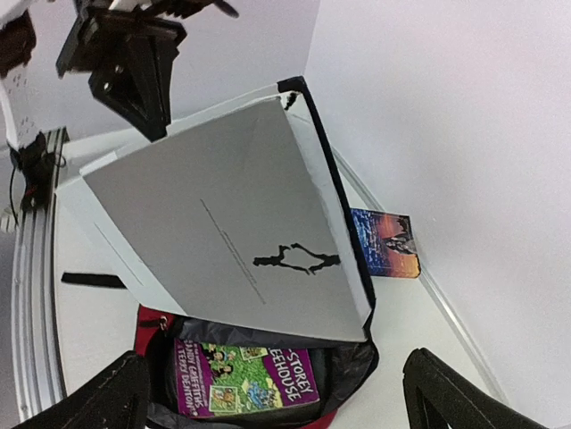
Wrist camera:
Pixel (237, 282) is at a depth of 22.5cm.
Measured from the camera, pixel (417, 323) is 53.7cm away.
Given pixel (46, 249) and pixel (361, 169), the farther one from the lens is pixel (361, 169).
